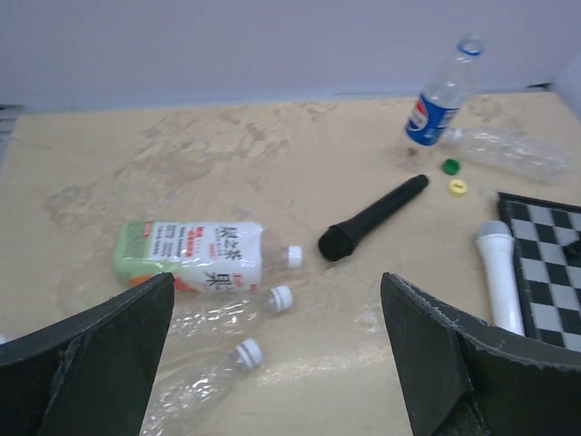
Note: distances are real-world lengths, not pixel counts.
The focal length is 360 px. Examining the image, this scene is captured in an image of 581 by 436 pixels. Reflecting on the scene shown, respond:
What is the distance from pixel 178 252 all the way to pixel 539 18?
788mm

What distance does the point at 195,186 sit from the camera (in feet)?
1.824

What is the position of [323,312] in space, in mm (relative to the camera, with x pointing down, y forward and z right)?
(123, 472, 36)

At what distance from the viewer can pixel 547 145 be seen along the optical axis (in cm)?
62.9

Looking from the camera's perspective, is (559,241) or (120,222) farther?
(559,241)

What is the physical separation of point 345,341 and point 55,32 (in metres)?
0.618

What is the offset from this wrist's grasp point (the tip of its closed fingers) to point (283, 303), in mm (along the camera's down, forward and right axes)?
(79, 293, -8)

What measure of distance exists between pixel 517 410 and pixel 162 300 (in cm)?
11.5

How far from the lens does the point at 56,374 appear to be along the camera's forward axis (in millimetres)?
74

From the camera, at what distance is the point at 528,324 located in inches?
18.60

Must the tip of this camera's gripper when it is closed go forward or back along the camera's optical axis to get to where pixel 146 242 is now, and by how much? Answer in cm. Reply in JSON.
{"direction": "forward", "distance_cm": 26.4}

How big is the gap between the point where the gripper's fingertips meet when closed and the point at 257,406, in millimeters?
320

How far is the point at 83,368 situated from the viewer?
0.083 m

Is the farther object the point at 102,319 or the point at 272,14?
the point at 272,14

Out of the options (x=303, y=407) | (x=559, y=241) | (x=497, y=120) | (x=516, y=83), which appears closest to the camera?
(x=303, y=407)

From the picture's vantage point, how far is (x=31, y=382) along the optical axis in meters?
0.067

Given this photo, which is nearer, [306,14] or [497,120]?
[306,14]

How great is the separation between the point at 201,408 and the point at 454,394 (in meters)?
0.378

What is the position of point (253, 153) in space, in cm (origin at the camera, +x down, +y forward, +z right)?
(-11.4, 60.6, -7.3)

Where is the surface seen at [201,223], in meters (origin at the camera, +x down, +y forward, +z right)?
(0.004, 0.439, -0.118)

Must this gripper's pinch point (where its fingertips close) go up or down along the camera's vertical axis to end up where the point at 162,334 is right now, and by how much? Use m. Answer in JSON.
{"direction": "down", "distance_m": 0.018}

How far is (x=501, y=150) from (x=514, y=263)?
0.221 metres

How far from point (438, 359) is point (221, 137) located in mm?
581

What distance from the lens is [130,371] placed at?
107 mm

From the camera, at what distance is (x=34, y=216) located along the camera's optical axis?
49.8 centimetres

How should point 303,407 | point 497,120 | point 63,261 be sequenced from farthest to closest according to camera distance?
1. point 497,120
2. point 63,261
3. point 303,407

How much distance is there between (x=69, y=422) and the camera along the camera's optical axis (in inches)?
3.07
